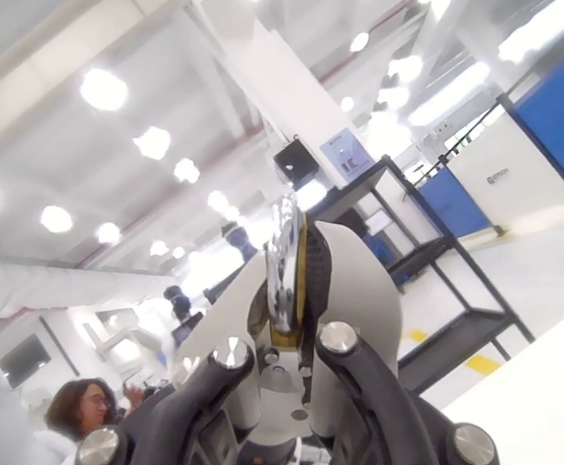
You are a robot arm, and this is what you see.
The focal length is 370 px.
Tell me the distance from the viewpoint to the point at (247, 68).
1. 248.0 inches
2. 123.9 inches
2
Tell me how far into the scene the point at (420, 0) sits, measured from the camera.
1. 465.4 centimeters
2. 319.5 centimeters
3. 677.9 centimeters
1
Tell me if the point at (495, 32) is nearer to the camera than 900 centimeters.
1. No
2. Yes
2
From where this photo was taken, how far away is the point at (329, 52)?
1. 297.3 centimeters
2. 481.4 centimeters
2
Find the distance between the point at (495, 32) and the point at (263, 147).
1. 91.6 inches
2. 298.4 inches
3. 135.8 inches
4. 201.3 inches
3
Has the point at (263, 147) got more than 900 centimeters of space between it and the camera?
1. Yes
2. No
2
